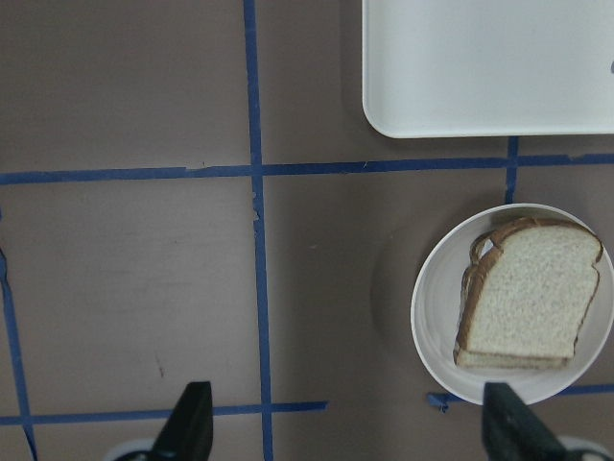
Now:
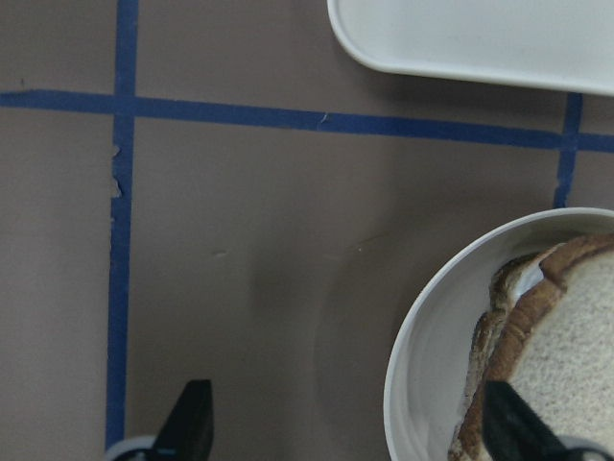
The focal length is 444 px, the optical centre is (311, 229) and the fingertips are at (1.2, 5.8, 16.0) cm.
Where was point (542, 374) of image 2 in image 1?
[496, 298]
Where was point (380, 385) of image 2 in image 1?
[409, 315]
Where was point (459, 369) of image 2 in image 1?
[455, 301]
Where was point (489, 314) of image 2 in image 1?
[469, 268]
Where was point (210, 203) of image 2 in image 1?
[306, 218]
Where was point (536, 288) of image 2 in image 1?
[489, 251]
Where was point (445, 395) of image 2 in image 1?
[448, 317]
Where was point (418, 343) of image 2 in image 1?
[429, 288]
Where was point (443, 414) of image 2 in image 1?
[448, 328]
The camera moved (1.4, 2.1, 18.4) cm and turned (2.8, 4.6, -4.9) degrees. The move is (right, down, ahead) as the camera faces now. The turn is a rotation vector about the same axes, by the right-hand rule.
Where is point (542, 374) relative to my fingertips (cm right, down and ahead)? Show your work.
In image 1: (496, 298)
Lens distortion: small
Without the rotation = (496, 298) rotated by (-2.8, -4.6, 4.9) degrees = (450, 332)
Shift in x = 450 − 542 = -92 px
Pixels from centre = 450 − 311 = 139 px
Depth = (focal length × move right − pixels from centre × move ahead) ÷ shift = (444 × 1.4 − 139 × 18.4) ÷ (-92) = (621.6 − 2557.6) ÷ (-92) = -1936 ÷ (-92) = 21.0 cm
Right of the camera = (x − centre x) × depth ÷ focal length = (542 − 311) × 21.0 ÷ 444 = 10.9 cm
Down from the camera = (y − centre y) × depth ÷ focal length = (374 − 229) × 21.0 ÷ 444 = 6.9 cm
Offset = (right, down, depth) − fingertips = (10.9, 6.9, 21.0) − (1.2, 5.8, 16.0) = (9.7, 1.1, 5.0) cm
Between the fingers? no
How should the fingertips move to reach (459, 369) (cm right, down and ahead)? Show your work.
In image 1: (455, 301)
Lens distortion: small
Without the rotation = (455, 301) rotated by (-2.8, -4.6, 4.9) degrees = (410, 332)
Shift in x = 410 − 459 = -49 px
Pixels from centre = 410 − 311 = 99 px
Depth = (focal length × move right − pixels from centre × move ahead) ÷ shift = (444 × 1.4 − 99 × 18.4) ÷ (-49) = (621.6 − 1821.6) ÷ (-49) = -1200 ÷ (-49) = 24.5 cm
Right of the camera = (x − centre x) × depth ÷ focal length = (459 − 311) × 24.5 ÷ 444 = 8.2 cm
Down from the camera = (y − centre y) × depth ÷ focal length = (369 − 229) × 24.5 ÷ 444 = 7.7 cm
Offset = (right, down, depth) − fingertips = (8.2, 7.7, 24.5) − (1.2, 5.8, 16.0) = (7.0, 1.9, 8.5) cm
Between the fingers? no
